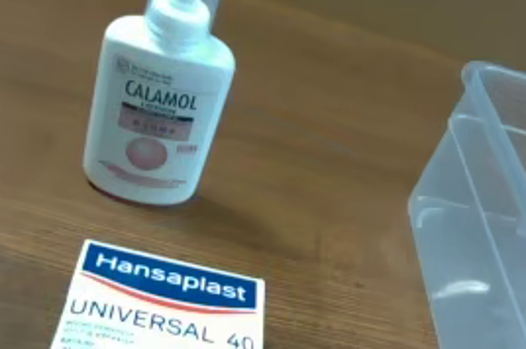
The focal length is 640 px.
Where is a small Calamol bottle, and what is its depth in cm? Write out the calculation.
Location: (165, 65)
Edges: (102, 51), (230, 83)
Size in pixels = sqrt((230 - 102)**2 + (83 - 51)**2) = 132 px
True size ~ 6.1 cm
Distance from the camera = focal length * true size / size in pixels = 640 * 6.1 / 132 = 29.6 cm
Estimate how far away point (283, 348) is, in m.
0.305
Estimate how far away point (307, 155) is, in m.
0.427
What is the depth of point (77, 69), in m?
0.426
